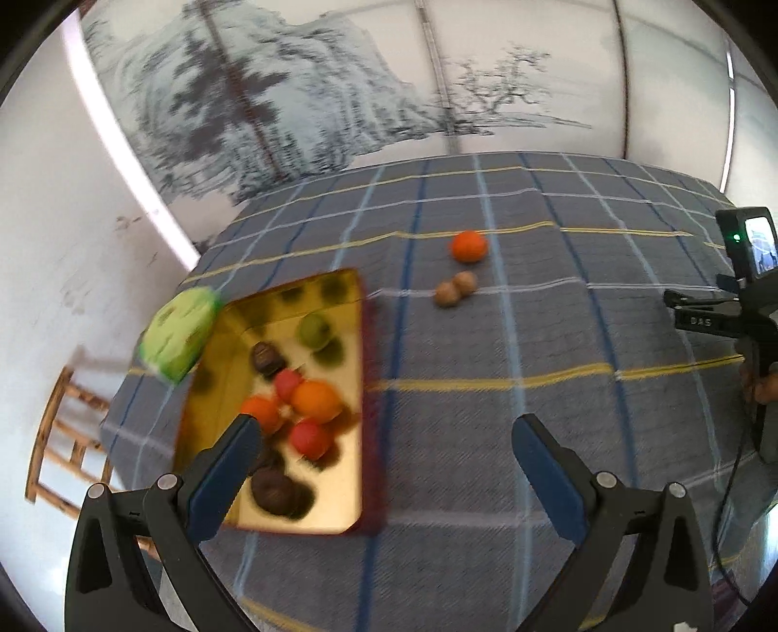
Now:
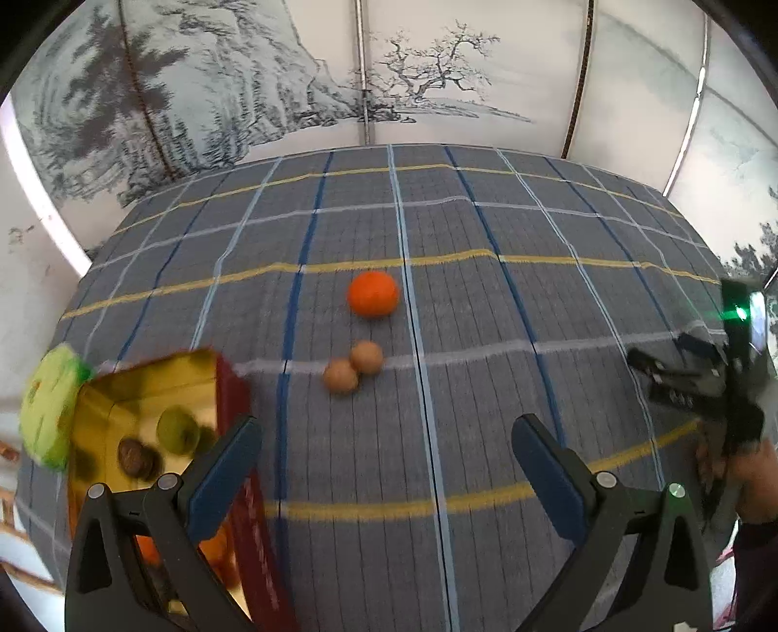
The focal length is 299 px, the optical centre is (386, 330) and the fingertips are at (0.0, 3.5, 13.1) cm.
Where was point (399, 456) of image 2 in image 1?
[487, 348]
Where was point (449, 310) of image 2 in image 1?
[523, 260]
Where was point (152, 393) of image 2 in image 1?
[278, 318]
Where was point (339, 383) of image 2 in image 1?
[445, 297]
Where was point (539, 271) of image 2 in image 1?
[593, 238]
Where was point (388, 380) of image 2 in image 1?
[479, 300]
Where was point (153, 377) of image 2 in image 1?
[280, 307]
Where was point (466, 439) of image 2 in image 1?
[537, 339]
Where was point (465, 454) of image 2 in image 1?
[537, 349]
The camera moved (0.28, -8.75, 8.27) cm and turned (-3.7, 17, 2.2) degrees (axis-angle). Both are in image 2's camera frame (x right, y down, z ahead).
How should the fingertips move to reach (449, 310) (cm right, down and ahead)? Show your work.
In image 1: (523, 260)
Lens distortion: too large to triangulate
Depth by eye ≈ 25.3 cm
Right of the camera = (x - centre x) · depth / focal length = (449 - 386) · 25.3 / 299 = 5.3 cm
Down from the camera = (y - centre y) · depth / focal length = (310 - 330) · 25.3 / 299 = -1.7 cm
From the fingertips = (right, down, depth) - fingertips = (5.3, -1.7, 25.3) - (0.0, 3.5, 13.1) = (5.3, -5.2, 12.2) cm
If I closed now, would that point be between the fingertips? no
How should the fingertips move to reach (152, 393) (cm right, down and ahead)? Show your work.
In image 1: (278, 318)
Lens distortion: too large to triangulate
Depth by eye ≈ 20.3 cm
Right of the camera ≈ -20.9 cm
Down from the camera ≈ 5.6 cm
From the fingertips = (right, down, depth) - fingertips = (-20.9, 5.6, 20.3) - (0.0, 3.5, 13.1) = (-20.9, 2.1, 7.2) cm
If I closed now, would that point be between the fingertips? no
